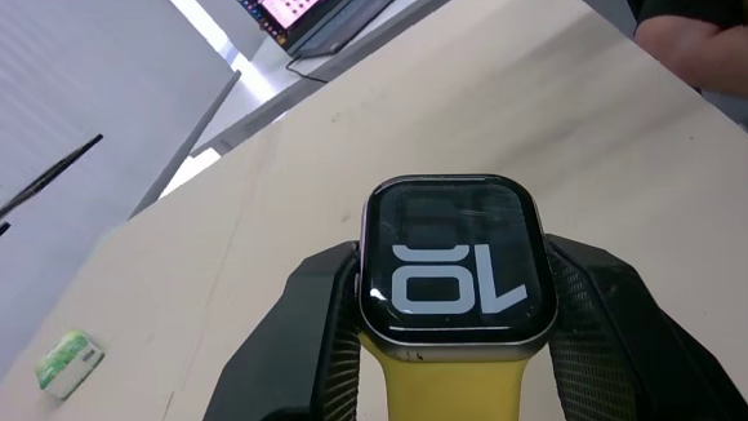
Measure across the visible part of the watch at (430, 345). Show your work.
True span ≈ 2.8 cm
Endpoints: (365, 345), (543, 345)
Span in the image = 543 - 365 = 178 px
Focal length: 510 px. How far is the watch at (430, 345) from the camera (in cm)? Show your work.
Depth = focal length × true span / span in the image = 510 × 2.8 / 178 = 8.0 cm
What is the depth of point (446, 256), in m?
0.09
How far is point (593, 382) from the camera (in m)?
0.07
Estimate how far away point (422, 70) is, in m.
0.65
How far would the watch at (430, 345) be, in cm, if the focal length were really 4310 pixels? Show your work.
Depth = focal length × true span / span in the image = 4310 × 2.8 / 178 = 67.8 cm
